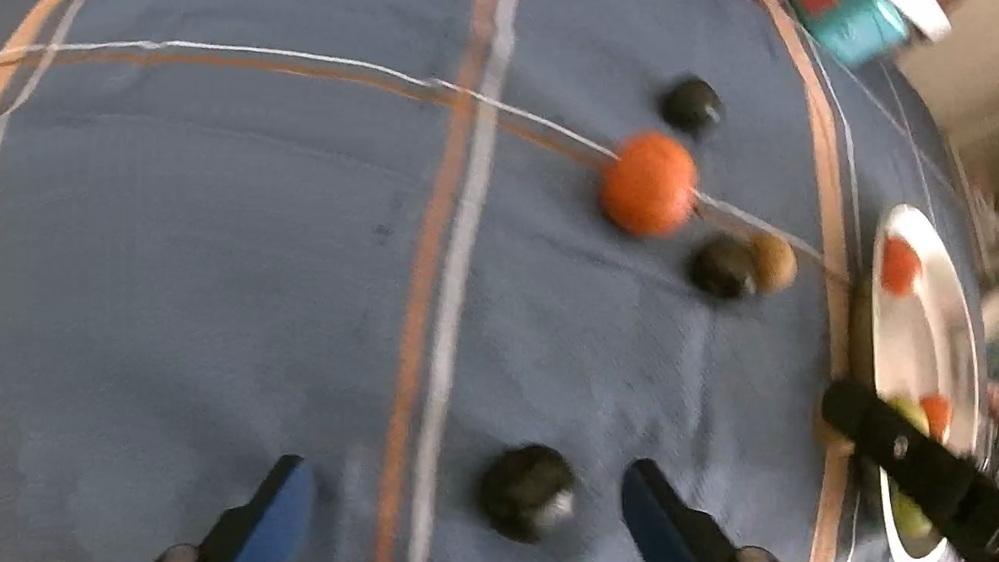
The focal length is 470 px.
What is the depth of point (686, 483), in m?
0.144
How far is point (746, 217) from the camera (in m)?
0.172
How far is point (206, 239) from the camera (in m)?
0.122
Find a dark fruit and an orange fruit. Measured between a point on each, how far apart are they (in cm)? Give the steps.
Dark fruit: pixel (524, 493), depth ~ 11.5 cm
Orange fruit: pixel (647, 194), depth ~ 13.2 cm
Gap in the image plane ~ 9.4 cm
Depth gap = 13.2 - 11.5 = 1.7 cm
Total distance = sqrt(gap in the image plane**2 + depth gap**2) = sqrt(9.4**2 + 1.7**2) = 9.6 cm
